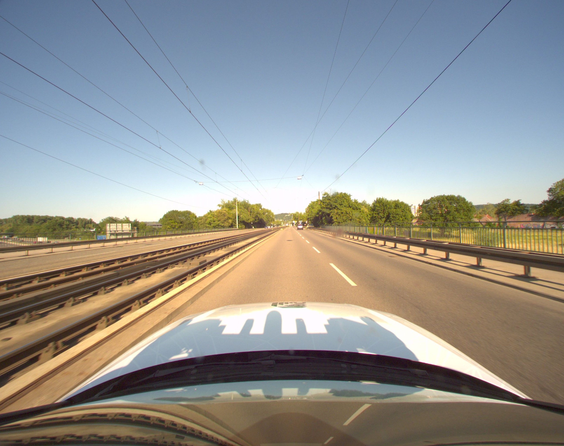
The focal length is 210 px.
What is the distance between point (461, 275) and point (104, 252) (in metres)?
19.1

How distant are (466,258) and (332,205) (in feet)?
165

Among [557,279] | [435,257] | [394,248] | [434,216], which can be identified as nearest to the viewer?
[557,279]

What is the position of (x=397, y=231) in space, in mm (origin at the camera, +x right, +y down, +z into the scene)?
(9734, 822, 18474)

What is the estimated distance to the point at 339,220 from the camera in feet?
174

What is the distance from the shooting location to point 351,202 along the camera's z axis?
57427 mm

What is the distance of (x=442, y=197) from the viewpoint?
233 ft

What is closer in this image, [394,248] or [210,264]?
[210,264]

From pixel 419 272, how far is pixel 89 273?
33.2 feet

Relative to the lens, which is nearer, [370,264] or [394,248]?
[370,264]

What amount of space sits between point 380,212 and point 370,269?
7894cm

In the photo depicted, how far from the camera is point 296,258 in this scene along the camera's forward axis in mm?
9400

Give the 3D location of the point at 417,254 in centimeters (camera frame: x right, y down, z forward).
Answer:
(595, 145, 958)

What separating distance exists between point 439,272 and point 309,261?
4.39 m

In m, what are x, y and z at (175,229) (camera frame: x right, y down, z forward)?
(-19.29, 1.36, 36.88)

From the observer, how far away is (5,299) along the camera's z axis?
447 centimetres

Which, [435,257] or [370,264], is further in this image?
[435,257]

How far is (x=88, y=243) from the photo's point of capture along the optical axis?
17.1 meters

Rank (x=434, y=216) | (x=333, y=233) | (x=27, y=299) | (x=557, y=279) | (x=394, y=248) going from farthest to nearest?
(x=434, y=216), (x=333, y=233), (x=394, y=248), (x=557, y=279), (x=27, y=299)

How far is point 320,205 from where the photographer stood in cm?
6343

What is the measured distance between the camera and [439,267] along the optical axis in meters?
7.14

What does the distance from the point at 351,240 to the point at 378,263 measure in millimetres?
10507

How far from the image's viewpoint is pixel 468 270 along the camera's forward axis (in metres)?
6.38
